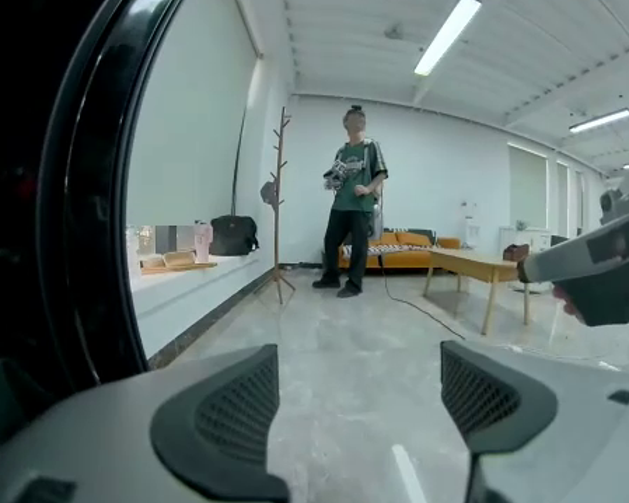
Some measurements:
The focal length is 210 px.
Tell me if the point at (x=321, y=163) is nearer to the camera than 4 m. Answer yes or no.
Yes
Am I right that the point at (x=296, y=125) is closer to the camera than the point at (x=322, y=381), or not? Answer yes or no.
No
ok so the point at (x=451, y=233) and the point at (x=370, y=251), which one is further away from the camera in this shot
The point at (x=451, y=233)
How far would I have to move to get from the point at (x=296, y=125) to the point at (x=541, y=147) in a straight line?
5.28 m
Compute the norm of the vector from the point at (x=429, y=238) to the point at (x=451, y=233).
0.49 m
I'd like the distance from the camera to the point at (x=541, y=147).
2.71 m
